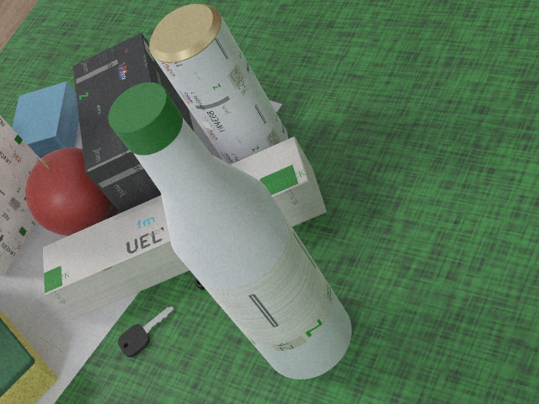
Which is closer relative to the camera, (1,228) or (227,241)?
(227,241)

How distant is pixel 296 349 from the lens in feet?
1.756

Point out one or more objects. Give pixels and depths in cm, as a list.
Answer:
- bottle (235, 239): 45.6 cm
- block (47, 119): 77.5 cm

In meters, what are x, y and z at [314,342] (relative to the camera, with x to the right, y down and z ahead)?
(0.027, 0.084, 0.537)

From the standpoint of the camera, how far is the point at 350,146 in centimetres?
66.3

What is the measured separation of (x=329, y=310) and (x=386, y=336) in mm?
47

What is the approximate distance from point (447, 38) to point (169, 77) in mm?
224

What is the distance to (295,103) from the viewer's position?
0.712 metres

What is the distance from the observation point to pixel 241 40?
0.782 metres

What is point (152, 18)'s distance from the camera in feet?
2.795

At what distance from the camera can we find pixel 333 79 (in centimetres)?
71.1

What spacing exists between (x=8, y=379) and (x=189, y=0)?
0.403m

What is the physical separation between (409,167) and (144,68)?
0.697ft

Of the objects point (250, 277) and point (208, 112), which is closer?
point (250, 277)

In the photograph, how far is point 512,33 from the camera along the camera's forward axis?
26.29 inches

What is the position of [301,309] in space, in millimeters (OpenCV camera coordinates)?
(19, 61, 513)

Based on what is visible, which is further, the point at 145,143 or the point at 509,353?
the point at 509,353

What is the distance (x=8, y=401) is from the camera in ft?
2.023
